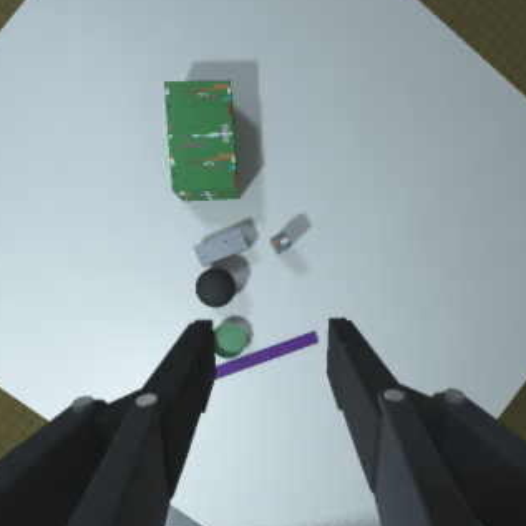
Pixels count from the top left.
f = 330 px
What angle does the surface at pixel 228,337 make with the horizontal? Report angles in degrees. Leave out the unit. 1
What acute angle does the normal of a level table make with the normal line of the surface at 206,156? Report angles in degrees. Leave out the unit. 0
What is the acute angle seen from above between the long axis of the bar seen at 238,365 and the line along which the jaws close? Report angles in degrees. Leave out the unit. 19
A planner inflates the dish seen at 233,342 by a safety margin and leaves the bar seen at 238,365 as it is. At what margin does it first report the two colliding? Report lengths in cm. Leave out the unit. 0.8
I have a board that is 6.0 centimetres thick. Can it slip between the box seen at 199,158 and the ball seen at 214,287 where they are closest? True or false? True
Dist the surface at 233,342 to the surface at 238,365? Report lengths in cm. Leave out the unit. 3.7
